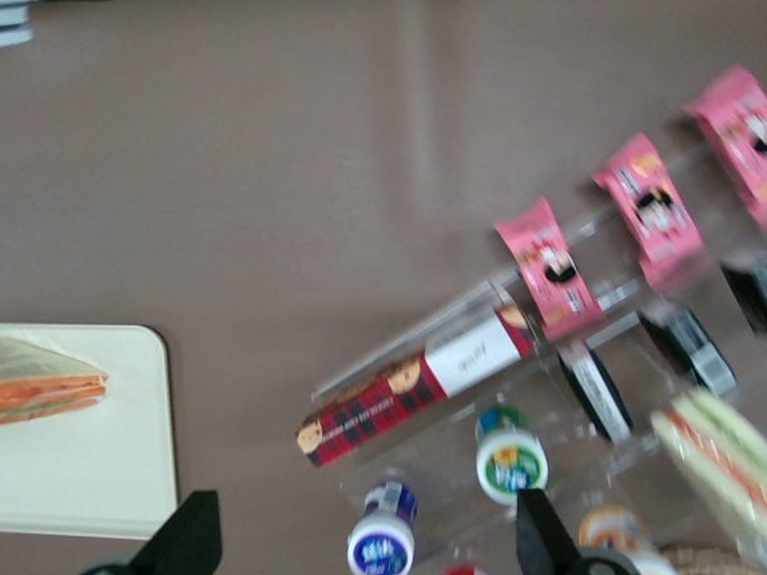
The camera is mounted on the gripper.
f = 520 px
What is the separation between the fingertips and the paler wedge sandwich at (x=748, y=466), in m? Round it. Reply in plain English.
0.32 metres, roughly.
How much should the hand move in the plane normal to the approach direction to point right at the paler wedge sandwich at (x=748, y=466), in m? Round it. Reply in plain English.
Move 0.25 metres right and 0.07 metres down.
